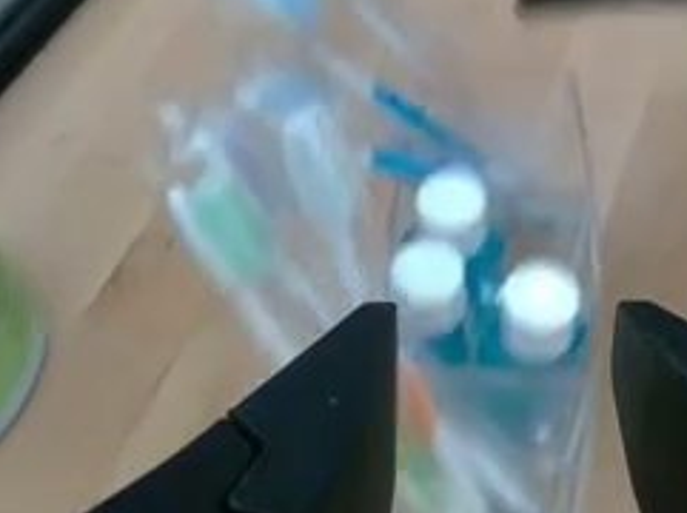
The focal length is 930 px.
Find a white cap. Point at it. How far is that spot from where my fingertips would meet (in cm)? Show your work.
Where the fingertips would meet: at (500, 332), depth ≈ 11.0 cm
White cap: at (543, 300), depth ≈ 26.7 cm
Ahead = object depth - fingertip depth = 26.7 - 11.0 = 15.7 cm
Right of the fingertips ≈ 2.7 cm
Down from the fingertips ≈ 1.8 cm
Distance = √(ahead² + right² + down²) = √(15.7² + 2.7² + 1.8²) = 16.0 cm
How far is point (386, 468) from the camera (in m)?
0.093
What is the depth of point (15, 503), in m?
0.338
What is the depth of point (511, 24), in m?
0.470
